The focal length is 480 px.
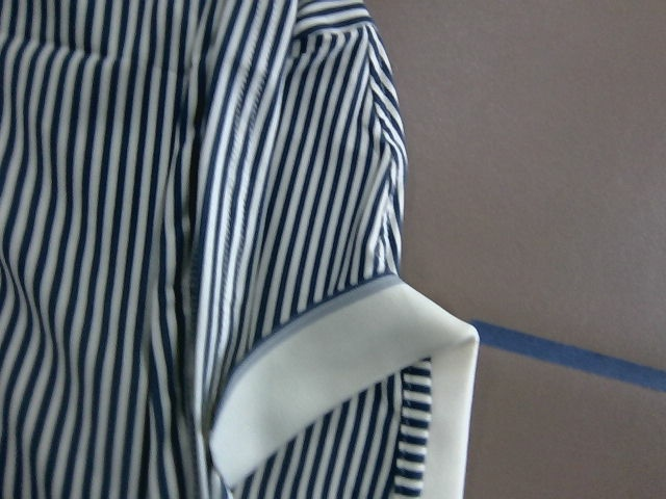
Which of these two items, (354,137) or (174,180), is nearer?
(174,180)

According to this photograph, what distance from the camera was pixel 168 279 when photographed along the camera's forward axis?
0.18 metres

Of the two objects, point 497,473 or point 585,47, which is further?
point 585,47

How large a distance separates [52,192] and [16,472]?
10.2 centimetres

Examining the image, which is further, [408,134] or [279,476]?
[408,134]

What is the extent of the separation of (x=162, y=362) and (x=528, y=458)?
159 millimetres

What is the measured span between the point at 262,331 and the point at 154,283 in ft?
0.14

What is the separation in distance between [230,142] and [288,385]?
9.5 cm

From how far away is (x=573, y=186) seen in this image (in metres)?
0.23

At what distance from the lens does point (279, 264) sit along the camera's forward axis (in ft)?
0.62

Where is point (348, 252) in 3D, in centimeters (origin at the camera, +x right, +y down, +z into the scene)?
(0.6, 0.2, 19.5)

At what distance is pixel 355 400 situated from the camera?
0.636 ft

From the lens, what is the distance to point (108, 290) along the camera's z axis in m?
0.18

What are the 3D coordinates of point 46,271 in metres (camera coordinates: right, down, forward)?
(-0.105, 0.009, 0.175)

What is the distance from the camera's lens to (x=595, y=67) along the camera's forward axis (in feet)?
0.80

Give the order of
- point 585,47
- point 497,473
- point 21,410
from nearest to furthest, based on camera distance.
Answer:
point 21,410, point 497,473, point 585,47

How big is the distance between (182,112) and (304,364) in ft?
0.36

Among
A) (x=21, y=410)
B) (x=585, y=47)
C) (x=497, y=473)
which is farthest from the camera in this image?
(x=585, y=47)

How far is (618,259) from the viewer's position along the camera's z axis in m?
0.23

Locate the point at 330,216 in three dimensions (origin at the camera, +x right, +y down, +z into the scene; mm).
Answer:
(-2, -13, 196)

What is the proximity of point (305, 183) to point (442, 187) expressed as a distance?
66 millimetres

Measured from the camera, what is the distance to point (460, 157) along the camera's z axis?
0.22 meters

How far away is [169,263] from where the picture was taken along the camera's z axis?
0.18 m
